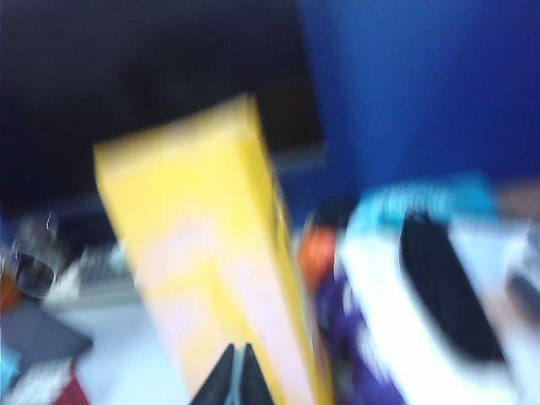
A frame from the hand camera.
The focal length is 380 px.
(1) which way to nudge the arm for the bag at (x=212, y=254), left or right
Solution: Left.
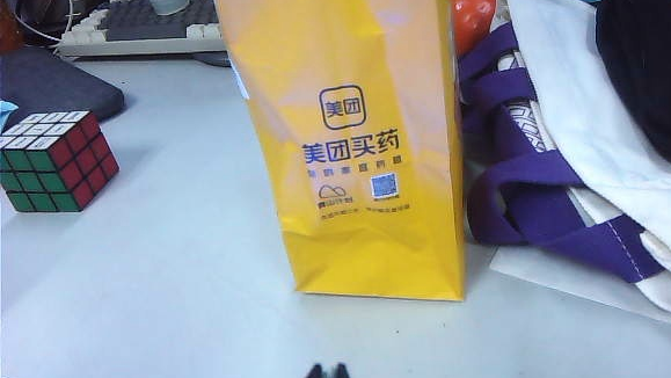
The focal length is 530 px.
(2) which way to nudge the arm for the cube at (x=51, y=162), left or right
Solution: Left.
